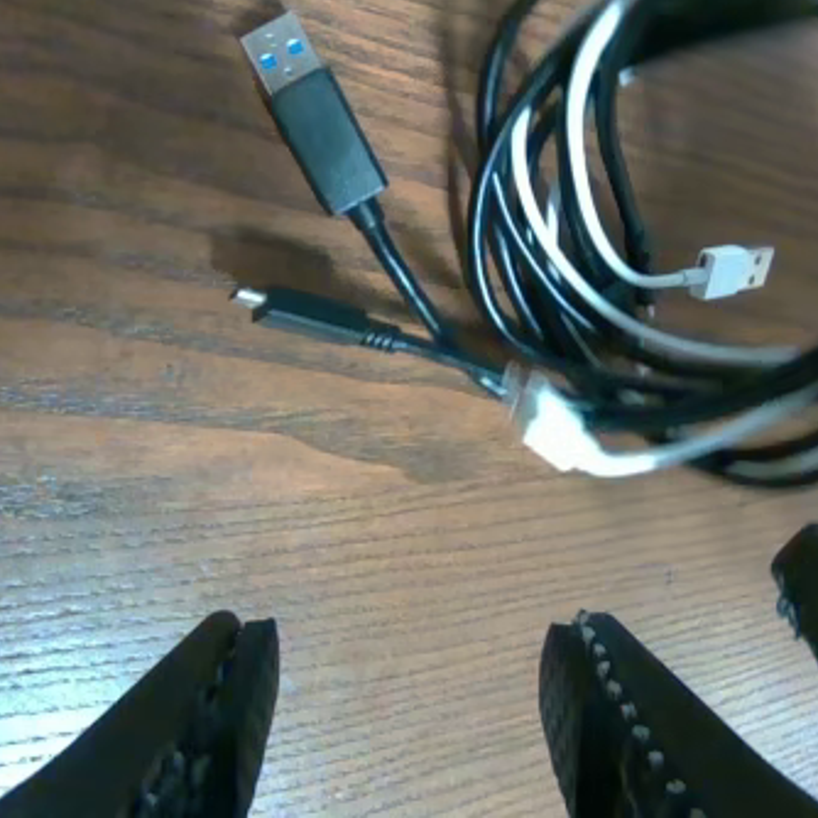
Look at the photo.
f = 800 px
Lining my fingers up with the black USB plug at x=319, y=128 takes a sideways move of 2 cm to the left.
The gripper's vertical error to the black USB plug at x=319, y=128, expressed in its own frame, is 5 cm up.
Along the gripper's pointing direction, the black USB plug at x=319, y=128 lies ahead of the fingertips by 10 cm.
